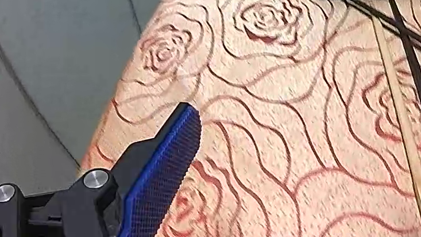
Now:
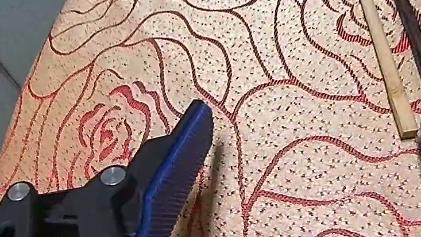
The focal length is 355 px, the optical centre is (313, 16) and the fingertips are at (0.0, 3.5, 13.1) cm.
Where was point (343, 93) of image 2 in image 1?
[379, 180]
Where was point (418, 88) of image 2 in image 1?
out of view
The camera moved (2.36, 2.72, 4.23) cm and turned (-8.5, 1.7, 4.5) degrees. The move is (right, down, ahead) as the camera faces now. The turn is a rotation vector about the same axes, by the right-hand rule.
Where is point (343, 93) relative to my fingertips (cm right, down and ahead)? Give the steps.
Same point in image 1: (379, 180)
Lens distortion: too large to triangulate
Estimated depth ≈ 14.6 cm
Right of the camera = (x - centre x) * depth / focal length = (343 - 313) * 14.6 / 355 = 1.2 cm
Down from the camera = (y - centre y) * depth / focal length = (93 - 16) * 14.6 / 355 = 3.2 cm
From the fingertips = (right, down, depth) - fingertips = (1.2, 3.2, 14.6) - (0.0, 3.5, 13.1) = (1.2, -0.3, 1.5) cm
If I closed now, would that point be between the fingertips? no
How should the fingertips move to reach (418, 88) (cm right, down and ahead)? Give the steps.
Same point in image 1: out of view, so can't triangulate
Estimated depth ≈ 14.5 cm
Right of the camera ≈ 4.5 cm
Down from the camera ≈ 3.1 cm
From the fingertips = (right, down, depth) - fingertips = (4.5, 3.1, 14.5) - (0.0, 3.5, 13.1) = (4.5, -0.4, 1.4) cm
If I closed now, would that point be between the fingertips? maybe
